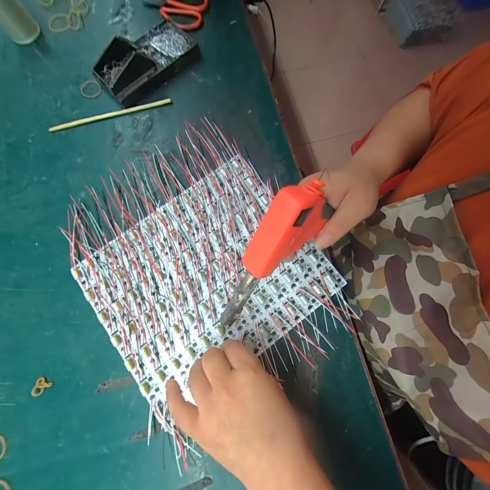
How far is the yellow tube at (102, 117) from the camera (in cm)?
33.5
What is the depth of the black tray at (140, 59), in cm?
33.4
